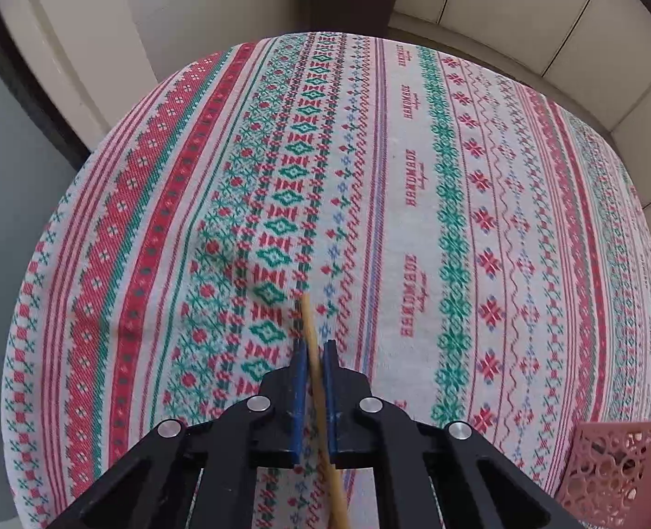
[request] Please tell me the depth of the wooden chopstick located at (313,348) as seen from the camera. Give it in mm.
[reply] ~120 mm
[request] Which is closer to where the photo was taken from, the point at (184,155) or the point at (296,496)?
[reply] the point at (296,496)
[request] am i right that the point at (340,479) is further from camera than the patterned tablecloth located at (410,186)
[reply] no
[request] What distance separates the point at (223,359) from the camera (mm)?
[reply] ~125 mm
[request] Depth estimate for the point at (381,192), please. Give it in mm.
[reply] ~162 mm
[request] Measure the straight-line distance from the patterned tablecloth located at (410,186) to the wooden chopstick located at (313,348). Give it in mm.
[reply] ~111 mm
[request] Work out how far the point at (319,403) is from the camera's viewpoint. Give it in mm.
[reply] ~117 mm
